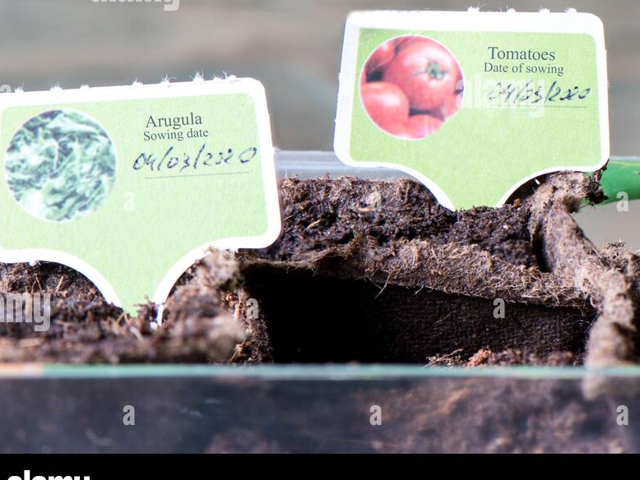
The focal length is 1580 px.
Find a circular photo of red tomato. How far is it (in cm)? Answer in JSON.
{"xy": [410, 86], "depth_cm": 29.0}
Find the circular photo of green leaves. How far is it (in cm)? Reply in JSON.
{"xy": [60, 165], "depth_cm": 26.7}
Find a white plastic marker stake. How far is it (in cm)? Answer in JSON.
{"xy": [130, 179], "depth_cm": 26.4}
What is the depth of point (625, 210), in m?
0.31
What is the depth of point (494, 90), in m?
0.29
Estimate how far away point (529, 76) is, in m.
0.29
